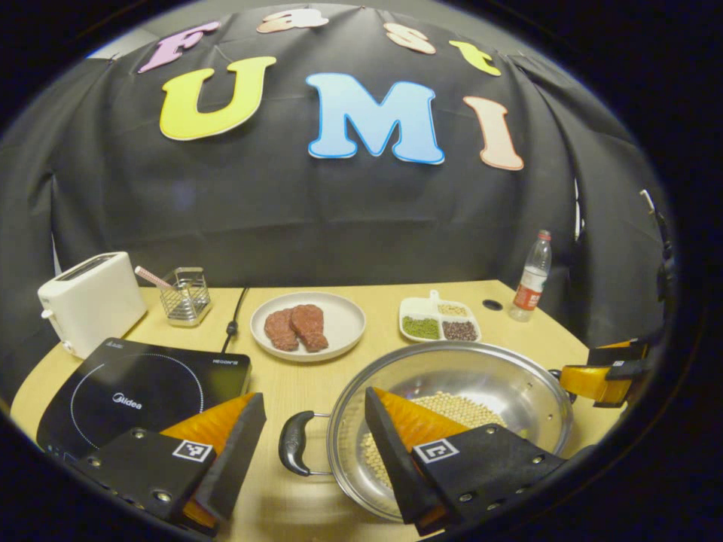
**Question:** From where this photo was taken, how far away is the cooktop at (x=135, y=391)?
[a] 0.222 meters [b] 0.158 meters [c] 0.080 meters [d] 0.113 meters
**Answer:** b

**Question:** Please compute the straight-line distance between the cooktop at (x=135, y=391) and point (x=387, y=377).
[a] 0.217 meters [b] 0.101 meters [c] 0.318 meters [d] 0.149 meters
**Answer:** c

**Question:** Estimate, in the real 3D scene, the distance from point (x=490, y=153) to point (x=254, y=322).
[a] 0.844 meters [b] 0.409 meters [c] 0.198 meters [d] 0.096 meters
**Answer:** a

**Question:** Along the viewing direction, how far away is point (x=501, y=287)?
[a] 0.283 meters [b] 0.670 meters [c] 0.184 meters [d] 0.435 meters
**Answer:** b

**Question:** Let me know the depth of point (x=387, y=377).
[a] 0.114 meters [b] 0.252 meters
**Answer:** b

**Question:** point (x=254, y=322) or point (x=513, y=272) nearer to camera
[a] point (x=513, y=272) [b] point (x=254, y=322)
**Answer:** b

